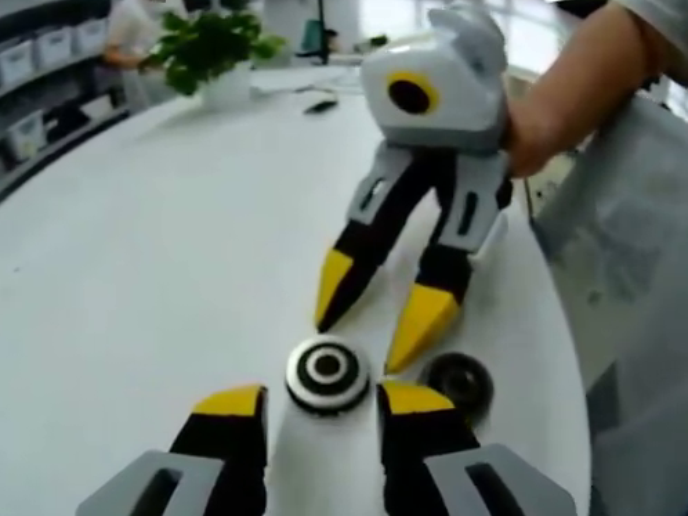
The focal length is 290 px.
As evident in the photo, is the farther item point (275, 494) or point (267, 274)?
point (267, 274)

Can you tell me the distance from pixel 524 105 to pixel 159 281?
12.36 inches

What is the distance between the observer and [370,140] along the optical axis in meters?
0.420

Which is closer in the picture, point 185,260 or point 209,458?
point 209,458

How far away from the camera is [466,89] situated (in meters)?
0.115

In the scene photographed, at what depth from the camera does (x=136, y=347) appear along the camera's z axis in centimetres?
15.3

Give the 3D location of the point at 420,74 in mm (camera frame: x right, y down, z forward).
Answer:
(38, -86, 116)

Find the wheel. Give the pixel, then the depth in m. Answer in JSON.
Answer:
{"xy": [329, 378], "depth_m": 0.130}

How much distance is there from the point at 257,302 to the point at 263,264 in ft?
0.119

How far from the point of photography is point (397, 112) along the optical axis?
0.466 feet

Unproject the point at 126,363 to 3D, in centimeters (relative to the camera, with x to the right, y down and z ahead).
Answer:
(-13.9, 7.0, 14.4)

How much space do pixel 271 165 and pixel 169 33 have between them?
0.566 metres

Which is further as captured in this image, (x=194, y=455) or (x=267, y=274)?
(x=267, y=274)

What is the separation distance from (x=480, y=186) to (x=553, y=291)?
13.2 centimetres

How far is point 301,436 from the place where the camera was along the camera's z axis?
125 mm

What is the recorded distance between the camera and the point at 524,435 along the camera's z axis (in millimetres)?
117

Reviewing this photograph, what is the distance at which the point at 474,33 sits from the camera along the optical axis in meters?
0.101

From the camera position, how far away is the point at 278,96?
742mm
